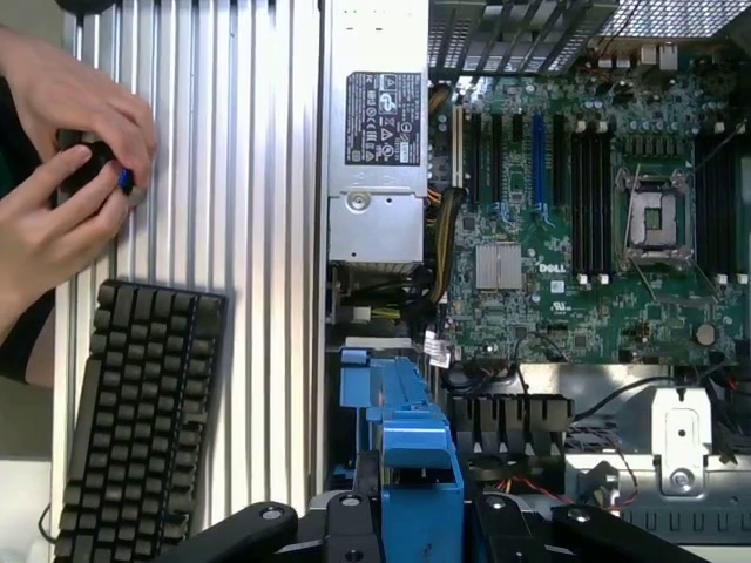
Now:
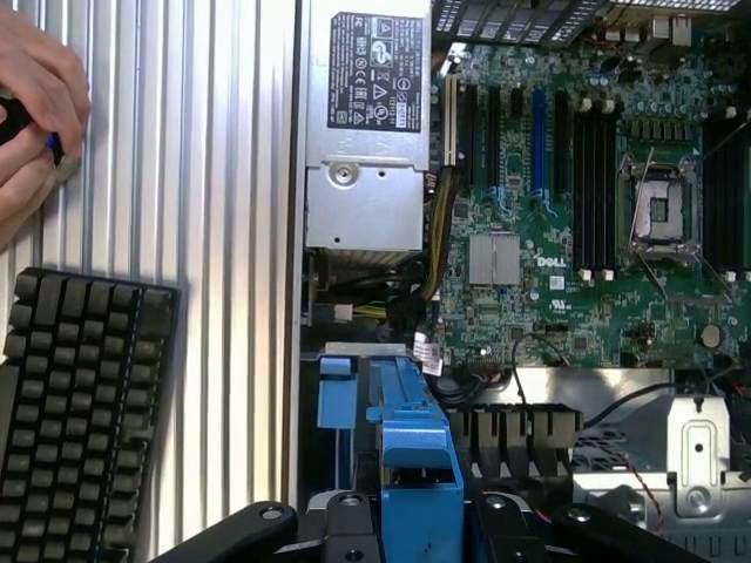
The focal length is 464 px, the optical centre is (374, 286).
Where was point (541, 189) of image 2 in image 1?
[540, 203]
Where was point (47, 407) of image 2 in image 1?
[123, 394]
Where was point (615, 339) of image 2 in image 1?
[613, 337]
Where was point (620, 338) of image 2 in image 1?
[618, 336]
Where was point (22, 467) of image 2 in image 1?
[105, 443]
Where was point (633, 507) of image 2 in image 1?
[608, 478]
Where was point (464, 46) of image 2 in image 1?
[469, 79]
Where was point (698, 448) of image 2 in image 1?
[681, 433]
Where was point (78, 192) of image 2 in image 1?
[144, 216]
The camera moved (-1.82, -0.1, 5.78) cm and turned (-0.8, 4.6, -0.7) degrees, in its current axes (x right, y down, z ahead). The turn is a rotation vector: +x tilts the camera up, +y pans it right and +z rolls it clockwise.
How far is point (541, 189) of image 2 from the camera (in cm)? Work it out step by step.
Same point in image 1: (540, 203)
Lens distortion: small
Corrected for the turn = (540, 203) rotated by (0.8, -4.6, 0.7) degrees = (500, 200)
Shift in x = 500 - 541 = -41 px
Pixels from centre = 500 - 374 = 126 px
Depth = (focal length × move right - pixels from centre × move ahead) / shift = (464 × (-1.82) - 126 × 5.78) / (-41) = (-844.48 - 728.28) / (-41) = -1572.76 / (-41) = 38.4 cm
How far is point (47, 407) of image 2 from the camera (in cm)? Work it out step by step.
Same point in image 1: (123, 394)
Lens distortion: small
Corrected for the turn = (123, 394) rotated by (0.8, -4.6, 0.7) degrees = (72, 389)
Shift in x = 72 - 47 = 25 px
Pixels from centre = 72 - 374 = -302 px
Depth = (focal length × move right - pixels from centre × move ahead) / shift = (464 × (-1.82) - (-302) × 5.78) / 25 = (-844.48 - (-1745.56)) / 25 = 901.08 / 25 = 36.0 cm
